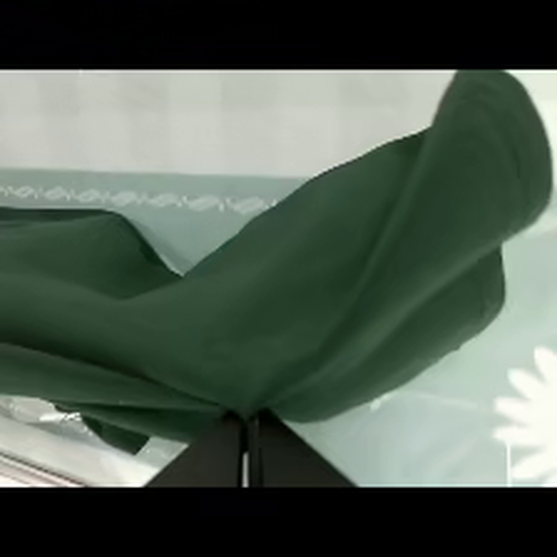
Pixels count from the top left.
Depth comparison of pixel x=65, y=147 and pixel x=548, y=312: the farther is pixel x=65, y=147.
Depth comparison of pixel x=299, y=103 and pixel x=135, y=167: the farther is pixel x=135, y=167.
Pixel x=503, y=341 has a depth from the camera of 34.1 cm.
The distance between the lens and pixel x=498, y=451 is 37.3 cm.
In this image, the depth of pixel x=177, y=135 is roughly 37.7 cm.
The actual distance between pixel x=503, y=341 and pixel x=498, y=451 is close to 8.1 cm.
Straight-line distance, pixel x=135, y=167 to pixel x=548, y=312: 27.9 cm.
